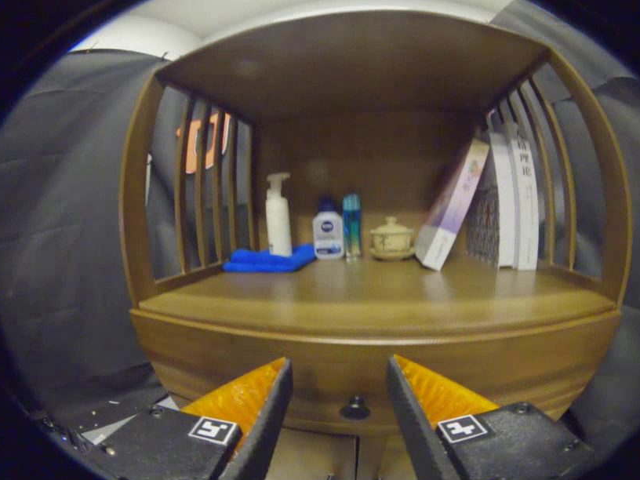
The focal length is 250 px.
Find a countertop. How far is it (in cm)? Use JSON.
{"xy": [369, 296], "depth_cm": 25.7}
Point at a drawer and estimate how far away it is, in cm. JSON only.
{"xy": [369, 374], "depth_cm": 16.9}
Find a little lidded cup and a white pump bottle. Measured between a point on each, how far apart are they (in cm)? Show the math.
Little lidded cup: pixel (391, 238), depth ≈ 43.4 cm
White pump bottle: pixel (278, 216), depth ≈ 46.6 cm
Offset across the image ≈ 21.4 cm
Depth offset = 46.6 - 43.4 = 3.2 cm
Total distance = √(offset across the image² + depth offset²) = √(21.4² + 3.2²) = 21.6 cm
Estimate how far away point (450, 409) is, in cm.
8.3
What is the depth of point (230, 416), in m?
0.08
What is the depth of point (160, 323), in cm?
19.9
